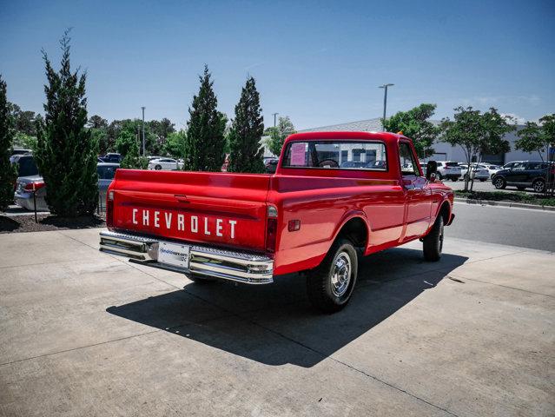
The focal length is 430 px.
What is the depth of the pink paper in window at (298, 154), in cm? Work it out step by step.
Opposite edges: (298, 142), (297, 166)
True span ≈ 33.9 cm
Span in pixels = √((298 - 297)² + (166 - 142)²) = 24 px
Distance = focal length · true span / span in pixels = 430 · 33.9 / 24 = 607.4 cm
